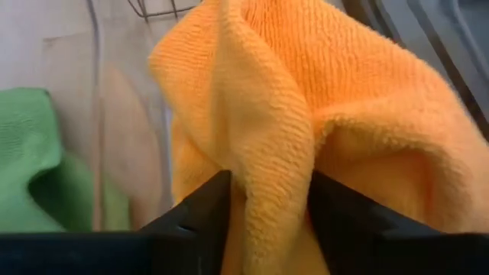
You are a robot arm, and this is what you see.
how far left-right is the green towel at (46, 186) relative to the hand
left 12 cm
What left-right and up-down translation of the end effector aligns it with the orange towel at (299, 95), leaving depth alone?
right 1 cm and up 4 cm
